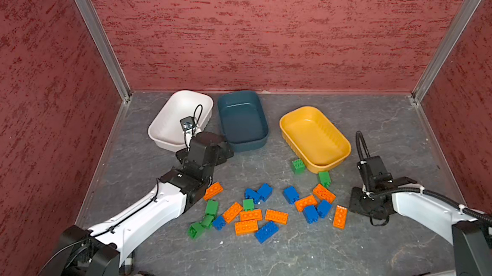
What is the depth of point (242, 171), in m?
1.016
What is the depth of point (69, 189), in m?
0.927
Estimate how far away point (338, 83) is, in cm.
123.3
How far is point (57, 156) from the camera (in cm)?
86.3
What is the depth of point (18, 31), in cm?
72.1
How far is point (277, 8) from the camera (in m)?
0.977
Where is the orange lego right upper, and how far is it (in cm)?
(319, 190), 95.5 cm
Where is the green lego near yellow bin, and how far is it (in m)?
(299, 167), 0.985 m
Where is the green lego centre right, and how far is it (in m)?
(324, 176), 0.969 m
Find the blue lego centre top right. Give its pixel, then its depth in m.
(264, 191), 0.945 m
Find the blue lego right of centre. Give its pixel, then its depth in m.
(291, 193), 0.971 m
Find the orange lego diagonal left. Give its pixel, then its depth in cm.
(230, 215), 91.4 cm
